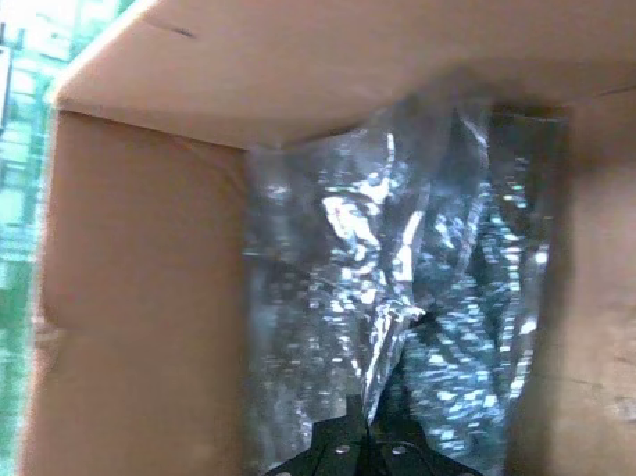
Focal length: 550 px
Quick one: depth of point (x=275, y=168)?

30.0 cm

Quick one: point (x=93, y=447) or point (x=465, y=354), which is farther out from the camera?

Point (x=93, y=447)

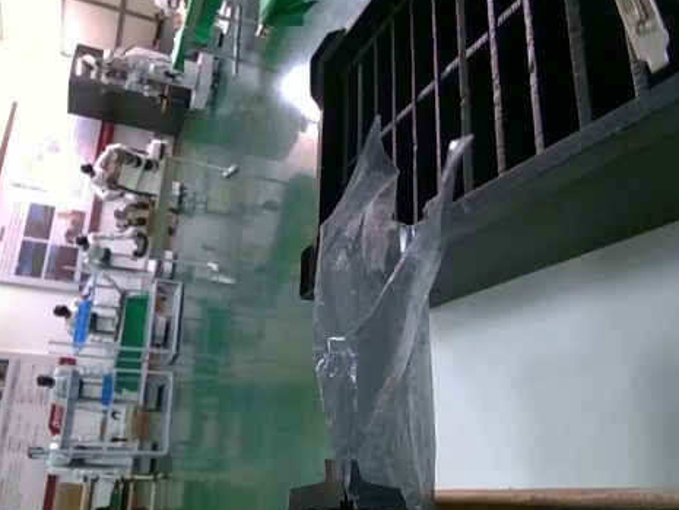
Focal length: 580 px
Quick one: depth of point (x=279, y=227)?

391.3 cm

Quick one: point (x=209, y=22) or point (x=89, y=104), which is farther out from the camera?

Point (x=89, y=104)

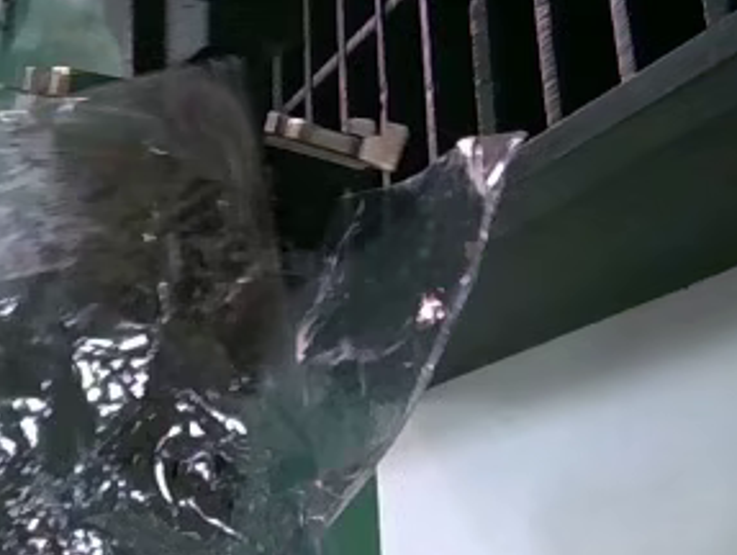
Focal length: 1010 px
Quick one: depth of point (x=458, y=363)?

61.9 cm

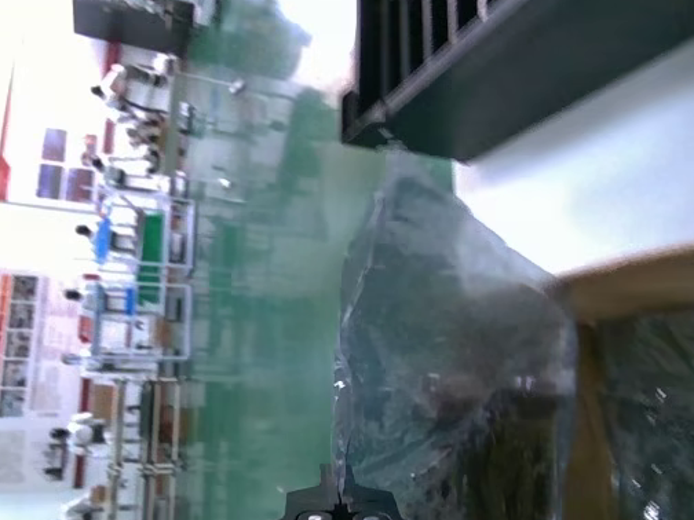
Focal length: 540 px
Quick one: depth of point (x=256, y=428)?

378.8 cm

